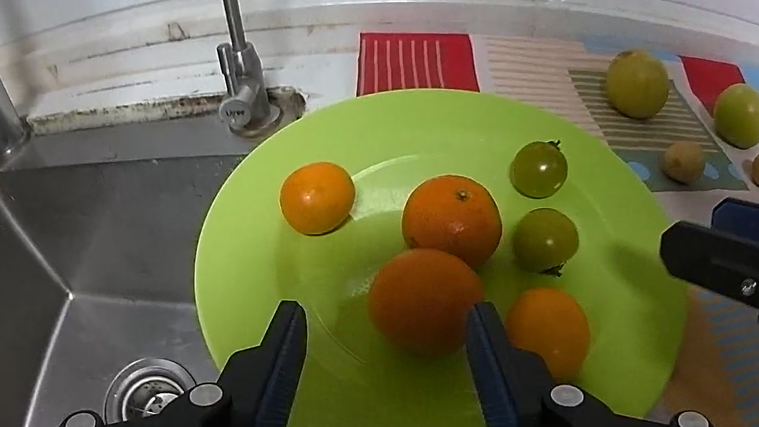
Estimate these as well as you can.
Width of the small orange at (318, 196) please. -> approx. 3.4 centimeters
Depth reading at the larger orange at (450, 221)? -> approx. 16.8 centimeters
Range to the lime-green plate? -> approx. 14.4 centimeters
